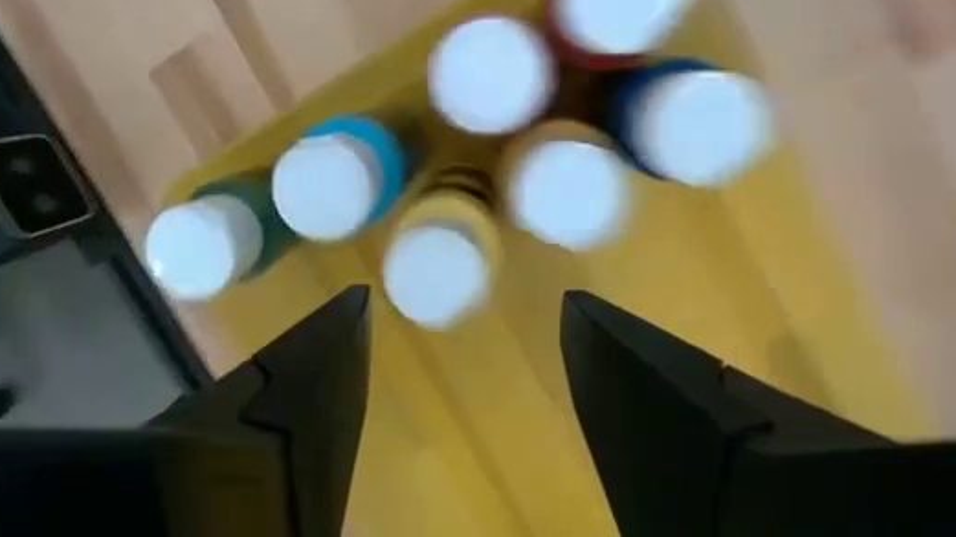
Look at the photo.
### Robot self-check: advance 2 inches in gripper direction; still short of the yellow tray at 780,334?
yes

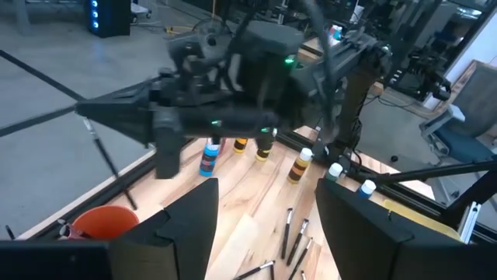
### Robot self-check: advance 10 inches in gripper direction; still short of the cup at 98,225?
no

